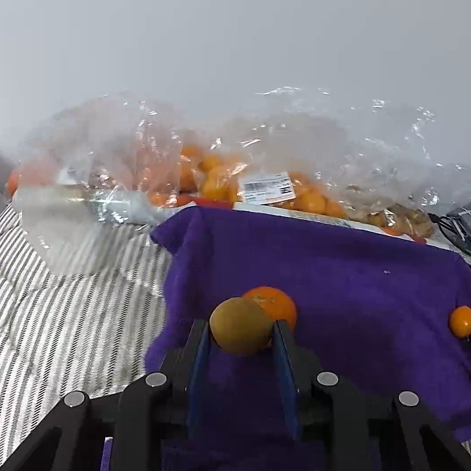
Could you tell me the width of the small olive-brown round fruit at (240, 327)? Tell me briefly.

2.5 centimetres, roughly.

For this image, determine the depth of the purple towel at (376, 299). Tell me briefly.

The depth is 23.2 centimetres.

